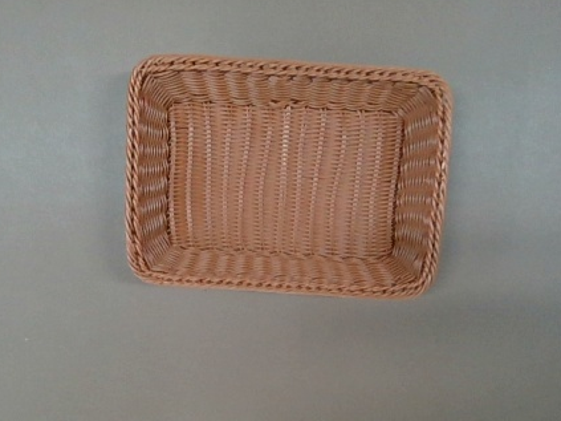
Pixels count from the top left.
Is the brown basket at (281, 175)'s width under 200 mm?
No
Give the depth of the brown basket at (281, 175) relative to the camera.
About 612 mm
